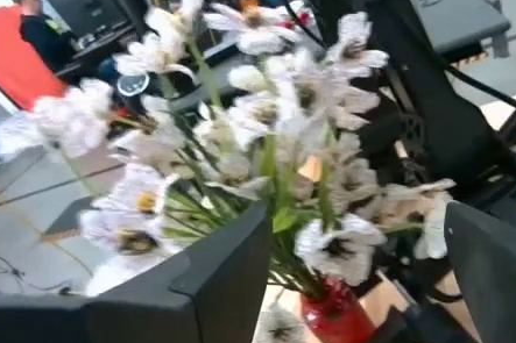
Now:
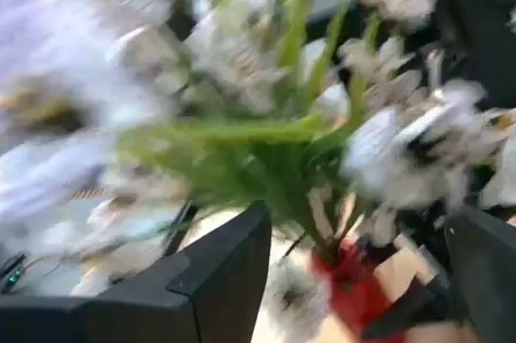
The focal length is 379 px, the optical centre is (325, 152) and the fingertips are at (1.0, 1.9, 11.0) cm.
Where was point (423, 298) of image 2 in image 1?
[398, 326]
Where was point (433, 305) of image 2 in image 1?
[407, 332]
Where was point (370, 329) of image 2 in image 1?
out of view
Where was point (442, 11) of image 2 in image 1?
[398, 85]
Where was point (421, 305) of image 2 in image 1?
[397, 332]
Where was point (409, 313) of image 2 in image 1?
[389, 338]
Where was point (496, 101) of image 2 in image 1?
[448, 160]
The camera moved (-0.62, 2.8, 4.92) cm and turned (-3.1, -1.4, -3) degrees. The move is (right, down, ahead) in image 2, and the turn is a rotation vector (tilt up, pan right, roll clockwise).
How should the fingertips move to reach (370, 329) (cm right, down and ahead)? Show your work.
In image 1: out of view, so can't triangulate
Depth ≈ 29.6 cm
Right of the camera ≈ 3.5 cm
Down from the camera ≈ 14.0 cm
Offset = (right, down, depth) - fingertips = (3.5, 14.0, 29.6) - (1.0, 1.9, 11.0) = (2.5, 12.1, 18.6) cm
Between the fingers? no
